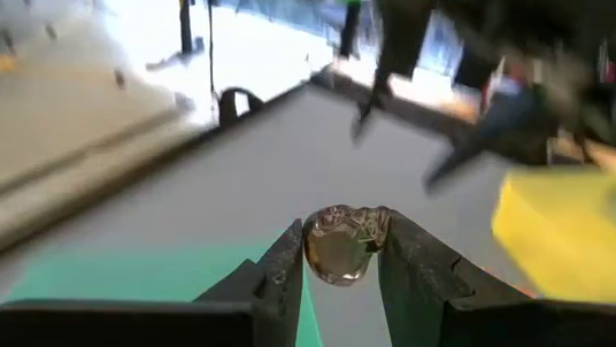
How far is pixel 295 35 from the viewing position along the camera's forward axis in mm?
3407

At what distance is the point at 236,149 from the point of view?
48.9 centimetres

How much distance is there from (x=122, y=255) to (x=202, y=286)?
0.066m

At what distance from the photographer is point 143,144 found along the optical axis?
1879 millimetres

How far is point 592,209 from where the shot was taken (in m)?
0.468

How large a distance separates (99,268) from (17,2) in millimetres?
4346

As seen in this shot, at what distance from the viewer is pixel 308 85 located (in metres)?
0.668

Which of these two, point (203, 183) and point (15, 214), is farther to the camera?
point (15, 214)

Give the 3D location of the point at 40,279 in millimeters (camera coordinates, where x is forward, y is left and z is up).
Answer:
(241, 179, -71)

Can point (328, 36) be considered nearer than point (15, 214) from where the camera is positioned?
No

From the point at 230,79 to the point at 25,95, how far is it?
4.078 ft

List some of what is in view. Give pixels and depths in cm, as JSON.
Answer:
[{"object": "grey-tan trinket", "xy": [344, 245], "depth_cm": 9.8}, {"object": "teal bin", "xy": [149, 276], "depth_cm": 27.2}]

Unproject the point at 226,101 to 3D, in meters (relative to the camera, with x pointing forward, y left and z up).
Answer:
(0.570, 0.127, 0.112)

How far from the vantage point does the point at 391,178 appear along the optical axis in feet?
1.593

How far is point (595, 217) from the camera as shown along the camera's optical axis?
471mm

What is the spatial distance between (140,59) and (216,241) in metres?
2.774

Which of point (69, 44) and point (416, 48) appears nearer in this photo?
point (416, 48)

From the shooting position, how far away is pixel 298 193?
0.437m
